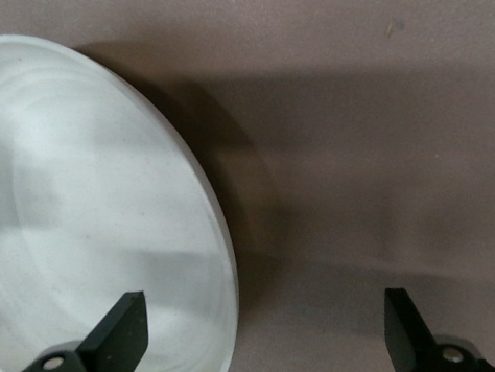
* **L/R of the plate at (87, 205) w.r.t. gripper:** left
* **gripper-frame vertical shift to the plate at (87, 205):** 0.026 m up
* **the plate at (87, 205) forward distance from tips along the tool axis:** 0.047 m
